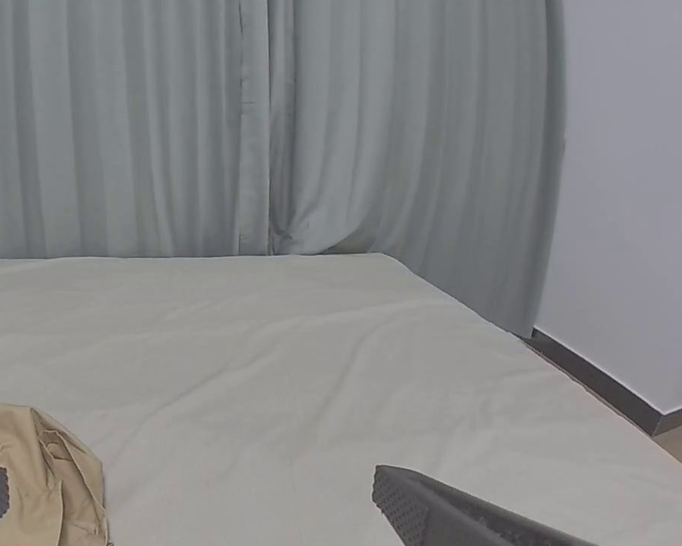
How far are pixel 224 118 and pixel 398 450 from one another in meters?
1.216

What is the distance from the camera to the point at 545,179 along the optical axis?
68.28 inches

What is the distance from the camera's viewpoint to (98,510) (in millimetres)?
312

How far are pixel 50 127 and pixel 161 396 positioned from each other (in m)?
1.155

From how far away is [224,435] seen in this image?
0.496 meters

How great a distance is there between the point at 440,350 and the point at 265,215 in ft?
2.715

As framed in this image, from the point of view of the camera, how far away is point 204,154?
1.319 metres

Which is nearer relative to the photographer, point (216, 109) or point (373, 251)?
point (216, 109)

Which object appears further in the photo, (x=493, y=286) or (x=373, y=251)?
(x=493, y=286)

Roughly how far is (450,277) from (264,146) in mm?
942

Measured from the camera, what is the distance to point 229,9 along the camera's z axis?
1.193m

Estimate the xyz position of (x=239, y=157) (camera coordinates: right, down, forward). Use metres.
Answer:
(-0.345, -0.415, 1.346)

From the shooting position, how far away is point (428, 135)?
1.533 metres

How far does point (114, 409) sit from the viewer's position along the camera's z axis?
49.4cm

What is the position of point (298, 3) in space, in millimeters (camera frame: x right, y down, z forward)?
(-86, -956, 1254)

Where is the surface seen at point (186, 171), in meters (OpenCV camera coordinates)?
(-0.543, -0.378, 1.327)

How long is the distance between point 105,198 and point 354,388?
44.27 inches

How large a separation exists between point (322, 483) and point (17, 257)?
1.455 m

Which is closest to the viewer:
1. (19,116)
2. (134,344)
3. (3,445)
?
(3,445)

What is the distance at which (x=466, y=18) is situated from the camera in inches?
56.77

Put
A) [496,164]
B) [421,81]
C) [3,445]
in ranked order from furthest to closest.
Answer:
[496,164], [421,81], [3,445]

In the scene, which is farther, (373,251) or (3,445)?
(373,251)

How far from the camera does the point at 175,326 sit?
0.804m
